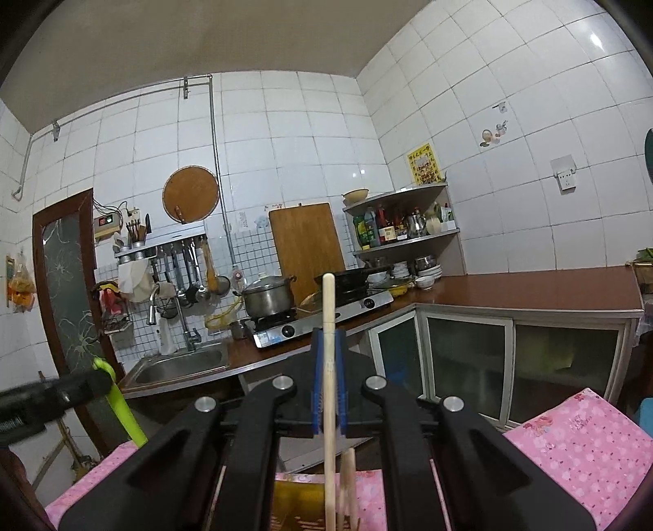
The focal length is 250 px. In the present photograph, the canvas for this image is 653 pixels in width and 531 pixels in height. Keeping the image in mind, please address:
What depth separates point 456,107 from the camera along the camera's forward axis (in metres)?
1.204

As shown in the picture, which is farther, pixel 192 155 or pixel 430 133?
pixel 430 133

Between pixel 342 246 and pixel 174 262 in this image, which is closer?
pixel 174 262

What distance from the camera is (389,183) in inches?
77.47

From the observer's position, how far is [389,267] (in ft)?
5.707

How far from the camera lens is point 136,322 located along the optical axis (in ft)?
3.792

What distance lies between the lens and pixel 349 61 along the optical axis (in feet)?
5.487

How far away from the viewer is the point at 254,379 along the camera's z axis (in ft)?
3.011

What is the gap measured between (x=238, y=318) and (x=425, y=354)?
3.537 feet

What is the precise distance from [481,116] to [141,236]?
210.4 centimetres

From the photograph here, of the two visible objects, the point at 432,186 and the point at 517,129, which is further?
the point at 432,186

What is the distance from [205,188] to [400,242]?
1.248m

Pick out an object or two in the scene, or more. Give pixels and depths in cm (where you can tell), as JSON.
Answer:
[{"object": "holder", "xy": [293, 506]}, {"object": "pale wooden chopstick", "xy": [329, 326], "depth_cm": 11.7}]

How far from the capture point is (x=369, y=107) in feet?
6.314

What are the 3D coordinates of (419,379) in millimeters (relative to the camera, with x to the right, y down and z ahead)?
(521, 627, 1253)

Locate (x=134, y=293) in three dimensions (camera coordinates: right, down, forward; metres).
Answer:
(-1.033, 0.134, 1.047)

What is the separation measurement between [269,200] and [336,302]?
2.590ft

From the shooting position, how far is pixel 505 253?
1.217m
